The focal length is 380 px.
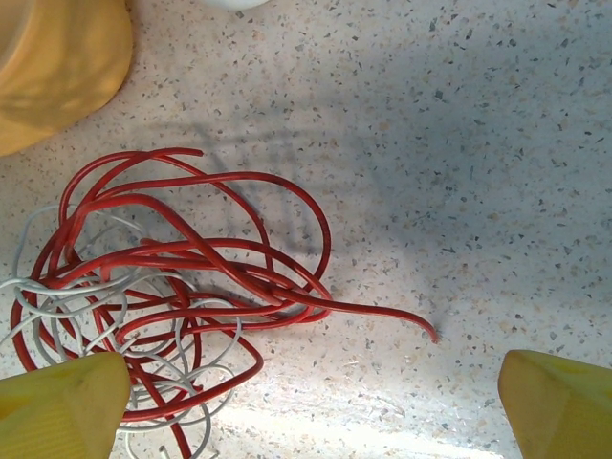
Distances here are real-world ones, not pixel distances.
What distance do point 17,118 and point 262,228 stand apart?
0.135 m

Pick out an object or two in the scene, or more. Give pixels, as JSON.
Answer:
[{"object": "red cable", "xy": [191, 259]}]

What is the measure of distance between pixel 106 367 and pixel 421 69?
0.164m

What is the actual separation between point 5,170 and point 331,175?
0.221m

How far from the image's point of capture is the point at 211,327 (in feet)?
0.607

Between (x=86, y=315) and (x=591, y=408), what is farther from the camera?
(x=86, y=315)

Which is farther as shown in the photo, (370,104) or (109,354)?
(370,104)

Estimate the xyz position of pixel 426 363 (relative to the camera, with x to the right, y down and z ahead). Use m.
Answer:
(0.052, 0.057, 0.163)

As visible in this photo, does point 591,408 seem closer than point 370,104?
Yes

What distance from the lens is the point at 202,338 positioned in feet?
0.645

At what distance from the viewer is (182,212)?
0.202 meters

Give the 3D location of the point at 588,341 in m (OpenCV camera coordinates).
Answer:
(0.110, 0.043, 0.145)

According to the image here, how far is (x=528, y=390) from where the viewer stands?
83 millimetres

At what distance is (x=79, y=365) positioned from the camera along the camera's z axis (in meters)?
0.082

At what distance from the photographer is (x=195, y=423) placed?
19.5cm

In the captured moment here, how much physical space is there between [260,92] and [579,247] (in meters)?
0.158

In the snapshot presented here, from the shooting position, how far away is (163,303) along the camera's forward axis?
0.636 ft

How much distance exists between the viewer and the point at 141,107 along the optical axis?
21.2 centimetres
